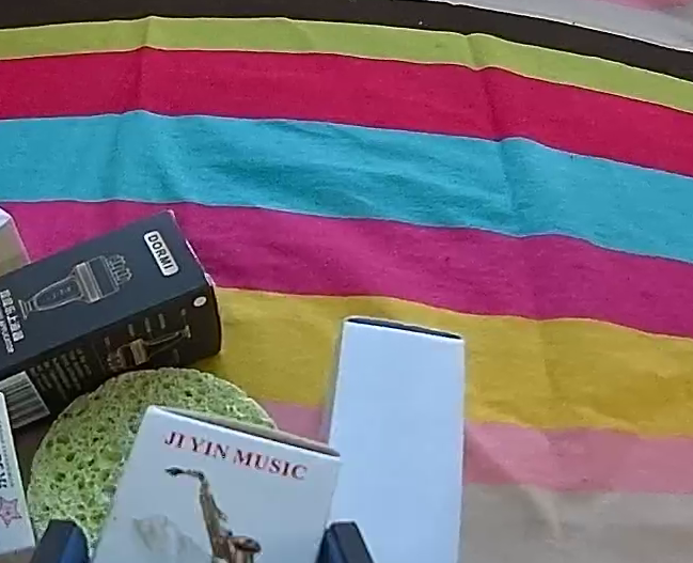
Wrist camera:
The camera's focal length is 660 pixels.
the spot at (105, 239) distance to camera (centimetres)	20.5
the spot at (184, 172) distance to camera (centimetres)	28.5
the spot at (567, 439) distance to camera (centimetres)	21.5
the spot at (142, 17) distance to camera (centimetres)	38.3
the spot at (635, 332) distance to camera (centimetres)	24.7
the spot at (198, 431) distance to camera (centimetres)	11.5
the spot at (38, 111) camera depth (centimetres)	31.6
